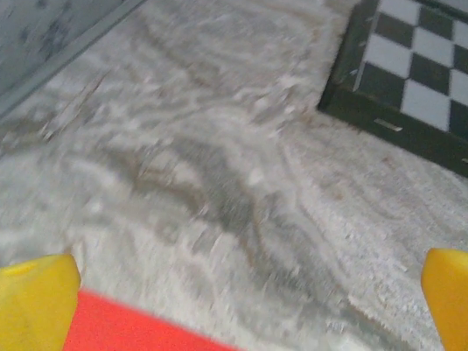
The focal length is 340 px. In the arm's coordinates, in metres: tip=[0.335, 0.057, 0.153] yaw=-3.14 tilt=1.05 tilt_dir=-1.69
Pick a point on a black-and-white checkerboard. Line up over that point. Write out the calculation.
Black-and-white checkerboard: at (429, 66)
Where the gripper would land: (198, 324)
Gap right in the image: about 0.189 m
Gap up in the image: about 0.210 m
Image right, in the arm's axes = (cos(yaw), sin(yaw)) = (cos(-3.14), sin(-3.14)) = (-1.000, -0.002)
Image up, in the arm's axes = (-sin(yaw), cos(yaw)) = (0.002, -1.000)
Move = gap right * image right + gap up * image up = 0.189 * (-1.000, -0.002) + 0.210 * (0.002, -1.000) = (-0.189, -0.210) m
Target = tip + move = (0.335, 0.057) + (-0.189, -0.210) = (0.146, -0.153) m
Length of the move = sqrt((-0.189)^2 + (-0.210)^2) = 0.283 m
Lined up already (within 0.02 m)? 0.283 >= 0.02, so no
